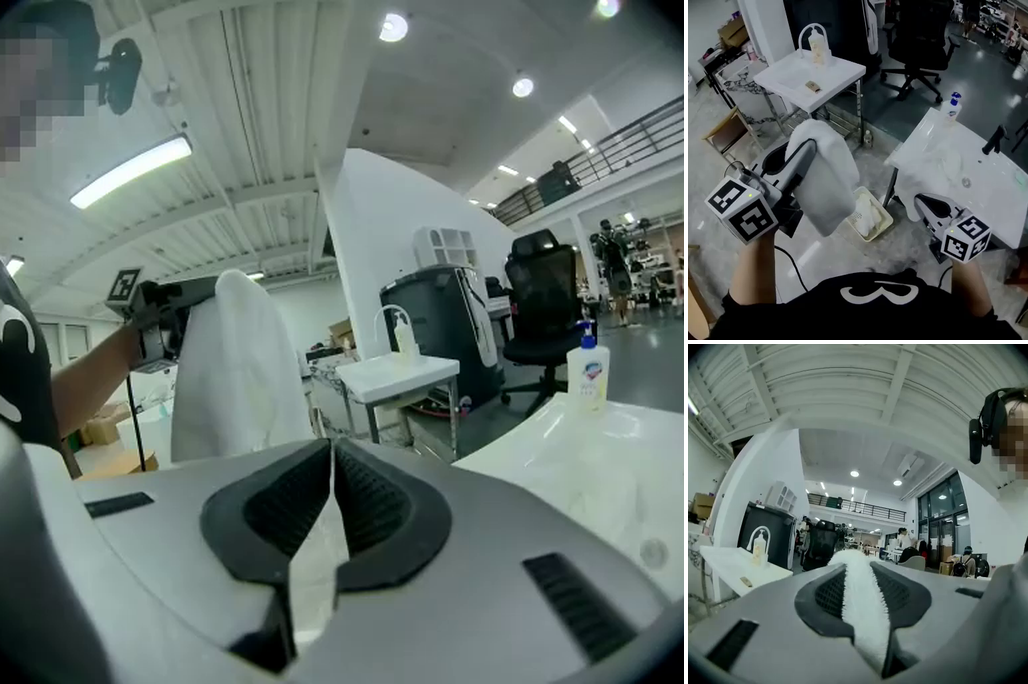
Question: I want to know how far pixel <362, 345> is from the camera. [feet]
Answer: Approximately 5.4ft

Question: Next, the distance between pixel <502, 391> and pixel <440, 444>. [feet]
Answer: Approximately 2.2ft

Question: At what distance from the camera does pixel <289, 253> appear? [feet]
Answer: Approximately 11.7ft

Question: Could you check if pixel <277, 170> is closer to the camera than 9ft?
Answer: Yes

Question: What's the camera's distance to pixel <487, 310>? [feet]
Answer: Approximately 4.5ft

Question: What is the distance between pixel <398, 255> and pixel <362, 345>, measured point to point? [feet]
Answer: Approximately 5.3ft

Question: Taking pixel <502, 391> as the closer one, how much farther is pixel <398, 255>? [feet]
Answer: Approximately 4.3ft

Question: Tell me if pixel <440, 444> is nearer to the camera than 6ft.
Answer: Yes

